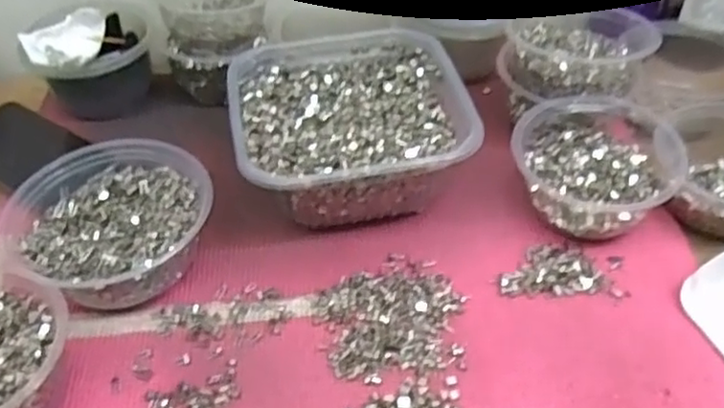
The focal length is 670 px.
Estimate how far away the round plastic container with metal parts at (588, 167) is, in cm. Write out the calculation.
Opposite edges: (512, 155), (687, 155)
True size ≈ 13.2 cm
Size in pixels = 687 - 512 = 175 px
Depth = focal length * true size / size in pixels = 670 * 13.2 / 175 = 50.5 cm
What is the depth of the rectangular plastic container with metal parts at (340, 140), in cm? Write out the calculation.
Opposite edges: (230, 128), (484, 128)
True size ≈ 20.3 cm
Size in pixels = 484 - 230 = 254 px
Depth = focal length * true size / size in pixels = 670 * 20.3 / 254 = 53.5 cm
